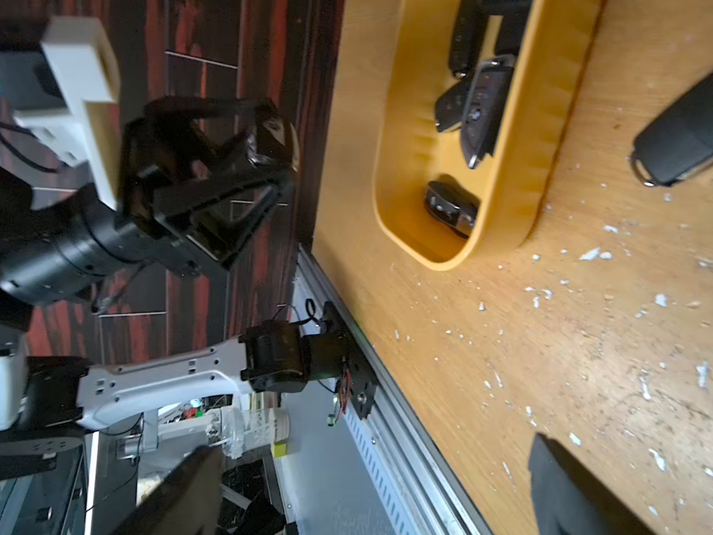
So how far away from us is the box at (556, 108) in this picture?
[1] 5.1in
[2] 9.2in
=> [2]
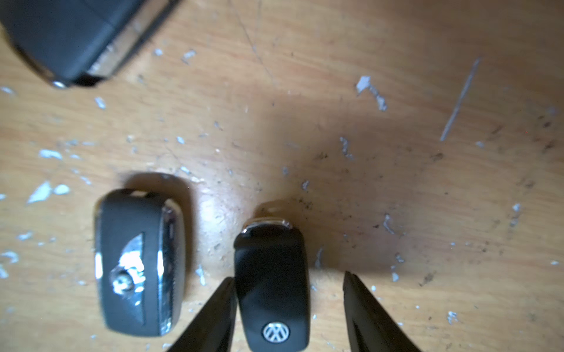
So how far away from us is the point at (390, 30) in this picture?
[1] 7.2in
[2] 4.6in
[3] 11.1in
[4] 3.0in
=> [4]
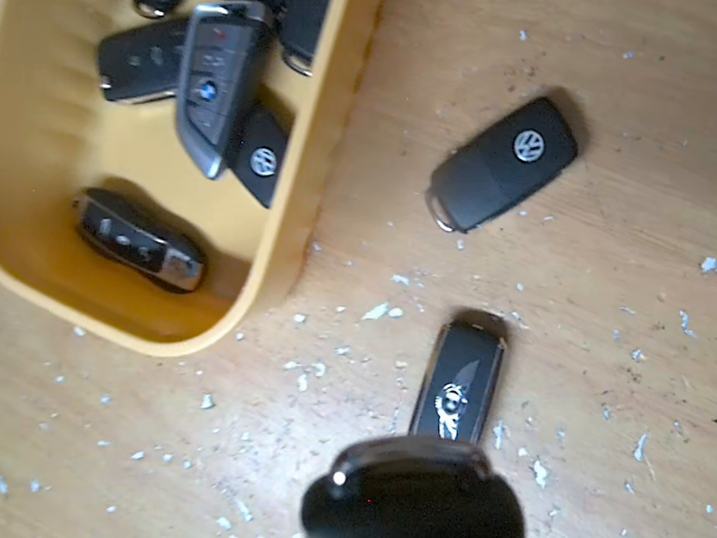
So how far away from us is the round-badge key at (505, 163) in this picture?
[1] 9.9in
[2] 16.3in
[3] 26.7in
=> [1]
